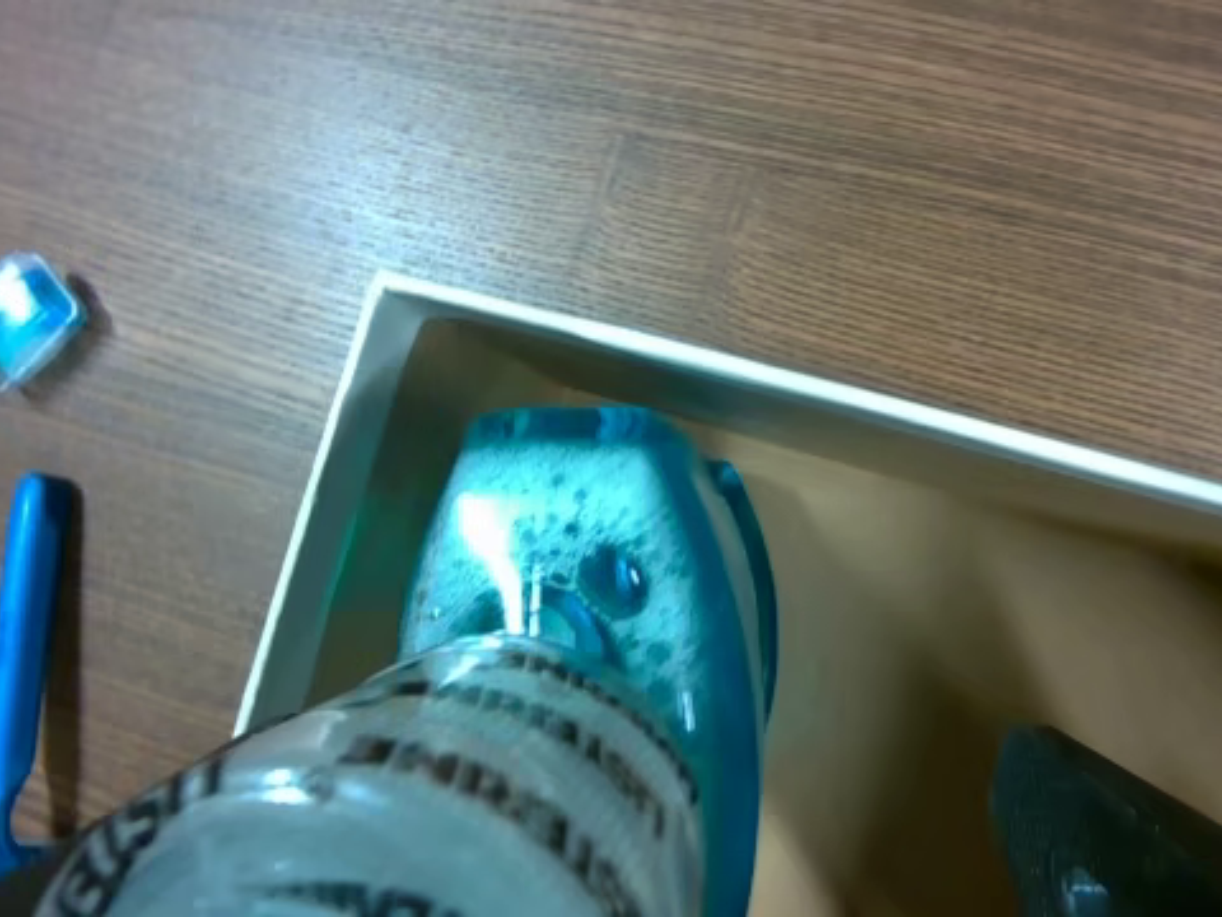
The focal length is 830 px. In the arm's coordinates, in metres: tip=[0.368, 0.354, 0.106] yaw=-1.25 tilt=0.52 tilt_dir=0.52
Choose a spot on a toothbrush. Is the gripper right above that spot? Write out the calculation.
Toothbrush: pixel (11, 319)
Going straight down, the gripper lands at: (727, 630)
Error right in the image ≈ -0.199 m
Error up in the image ≈ 0.082 m
Image right, in the arm's axes = (cos(yaw), sin(yaw)) = (cos(-1.25), sin(-1.25)) = (0.315, -0.949)
Image up, in the arm's axes = (-sin(yaw), cos(yaw)) = (0.949, 0.315)
Move = error right × image right + error up × image up = -0.199 × (0.315, -0.949) + 0.082 × (0.949, 0.315) = (0.015, 0.215) m
Target = tip + move = (0.368, 0.354) + (0.015, 0.215) = (0.383, 0.569) m
Length of the move = √(0.015² + 0.215²) = 0.216 m
Lined up (within 0.02 m)? 0.216 ≥ 0.02, so no
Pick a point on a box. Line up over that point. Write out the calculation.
Box: pixel (1034, 582)
Going straight down, the gripper lands at: (727, 630)
Error right in the image ≈ 0.074 m
Error up in the image ≈ 0.013 m
Image right, in the arm's axes = (cos(yaw), sin(yaw)) = (cos(-1.25), sin(-1.25)) = (0.315, -0.949)
Image up, in the arm's axes = (-sin(yaw), cos(yaw)) = (0.949, 0.315)
Move = error right × image right + error up × image up = 0.074 × (0.315, -0.949) + 0.013 × (0.949, 0.315) = (0.036, -0.066) m
Target = tip + move = (0.368, 0.354) + (0.036, -0.066) = (0.404, 0.288) m
Length of the move = √(0.036² + (-0.066)²) = 0.075 m
Lined up before moving (within 0.02 m)? 0.075 ≥ 0.02, so no
